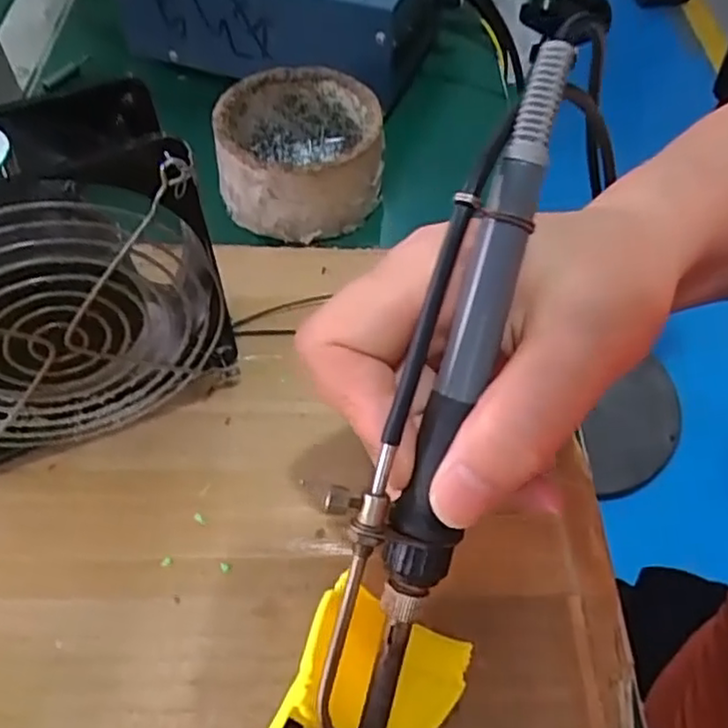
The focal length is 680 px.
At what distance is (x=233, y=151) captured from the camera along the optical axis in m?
0.323

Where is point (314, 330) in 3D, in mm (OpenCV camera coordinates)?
(-14, -9, 188)

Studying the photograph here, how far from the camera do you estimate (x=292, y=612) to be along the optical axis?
0.793 ft

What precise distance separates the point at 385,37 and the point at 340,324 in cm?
24.9

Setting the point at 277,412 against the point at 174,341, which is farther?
the point at 277,412

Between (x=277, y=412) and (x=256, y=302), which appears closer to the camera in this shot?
(x=277, y=412)

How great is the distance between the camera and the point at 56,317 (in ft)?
0.728

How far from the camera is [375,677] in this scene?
197mm

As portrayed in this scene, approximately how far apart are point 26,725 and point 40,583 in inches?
1.81

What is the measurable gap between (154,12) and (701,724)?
0.482m

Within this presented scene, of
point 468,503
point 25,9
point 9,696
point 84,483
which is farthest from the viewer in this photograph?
point 25,9

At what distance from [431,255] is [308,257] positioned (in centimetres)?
15.9

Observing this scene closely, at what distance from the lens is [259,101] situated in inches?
14.71

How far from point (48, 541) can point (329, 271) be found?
170 millimetres

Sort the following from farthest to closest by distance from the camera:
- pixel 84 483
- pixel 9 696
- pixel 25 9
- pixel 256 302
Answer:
pixel 25 9 > pixel 256 302 > pixel 84 483 > pixel 9 696

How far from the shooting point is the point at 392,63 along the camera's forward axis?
0.391m

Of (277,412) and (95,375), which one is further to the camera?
(277,412)

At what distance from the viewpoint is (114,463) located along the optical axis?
271 mm

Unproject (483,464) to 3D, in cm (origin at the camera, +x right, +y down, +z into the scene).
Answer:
(3.0, 2.6, 17.2)

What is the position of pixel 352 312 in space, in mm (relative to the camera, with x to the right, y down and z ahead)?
(-3, -14, 186)

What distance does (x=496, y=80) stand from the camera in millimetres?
439

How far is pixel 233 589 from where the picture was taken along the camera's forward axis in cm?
24.5
